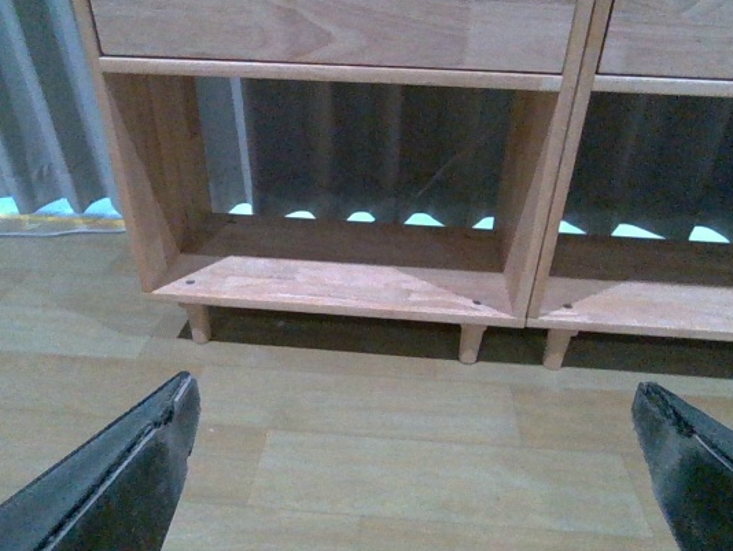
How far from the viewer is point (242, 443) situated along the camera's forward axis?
74.9cm

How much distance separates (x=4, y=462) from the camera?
0.718 m

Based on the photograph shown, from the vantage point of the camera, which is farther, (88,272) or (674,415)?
(88,272)

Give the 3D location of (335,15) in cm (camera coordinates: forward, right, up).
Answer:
(61.0, -3.4, 28.8)

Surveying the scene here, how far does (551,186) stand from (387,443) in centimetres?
40.7

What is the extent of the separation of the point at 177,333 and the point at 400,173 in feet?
1.644

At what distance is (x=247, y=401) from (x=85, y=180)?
68.0 centimetres

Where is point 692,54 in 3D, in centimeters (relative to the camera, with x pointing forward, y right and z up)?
(60.0, 35.8, 24.3)

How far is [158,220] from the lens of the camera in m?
0.860

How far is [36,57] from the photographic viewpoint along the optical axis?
3.301 ft

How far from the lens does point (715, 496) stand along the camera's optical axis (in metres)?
0.080

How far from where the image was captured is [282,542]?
2.079 feet

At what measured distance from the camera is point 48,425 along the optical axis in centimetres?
77.0

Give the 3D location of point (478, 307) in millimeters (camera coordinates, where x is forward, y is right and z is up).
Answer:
(850, 173, -49)

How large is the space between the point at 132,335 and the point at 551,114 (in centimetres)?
73.6

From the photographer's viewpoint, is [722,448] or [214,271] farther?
[214,271]

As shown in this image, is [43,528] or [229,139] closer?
[43,528]

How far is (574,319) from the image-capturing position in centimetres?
81.6

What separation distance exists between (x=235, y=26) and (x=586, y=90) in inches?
16.14

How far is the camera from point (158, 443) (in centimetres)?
8.4

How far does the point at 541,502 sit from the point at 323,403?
1.070 ft

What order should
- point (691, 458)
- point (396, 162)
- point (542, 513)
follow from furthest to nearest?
1. point (396, 162)
2. point (542, 513)
3. point (691, 458)

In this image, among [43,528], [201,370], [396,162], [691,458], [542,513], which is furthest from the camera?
[396,162]
